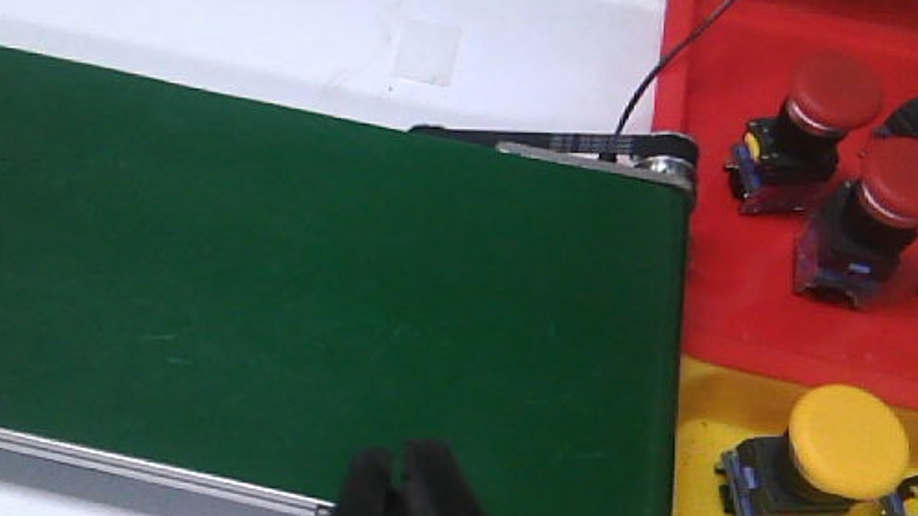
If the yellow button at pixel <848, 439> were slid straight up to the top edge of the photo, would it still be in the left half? no
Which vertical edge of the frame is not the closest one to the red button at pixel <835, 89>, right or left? left
